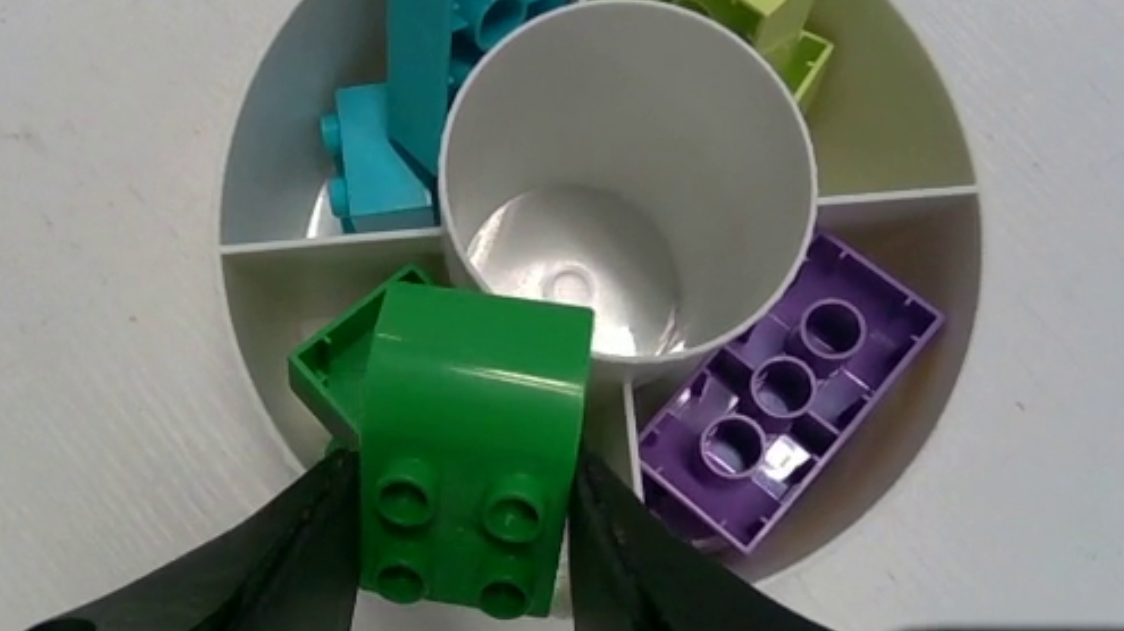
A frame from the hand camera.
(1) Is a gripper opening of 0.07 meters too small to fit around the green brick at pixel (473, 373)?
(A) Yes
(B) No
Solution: B
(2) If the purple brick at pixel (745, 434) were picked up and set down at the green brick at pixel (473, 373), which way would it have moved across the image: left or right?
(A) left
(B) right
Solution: A
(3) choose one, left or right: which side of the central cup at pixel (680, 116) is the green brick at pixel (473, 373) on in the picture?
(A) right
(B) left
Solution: B
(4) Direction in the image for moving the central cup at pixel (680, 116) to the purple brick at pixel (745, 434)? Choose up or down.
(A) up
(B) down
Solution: B
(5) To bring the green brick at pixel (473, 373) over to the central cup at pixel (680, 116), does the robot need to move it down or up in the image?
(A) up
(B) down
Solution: A
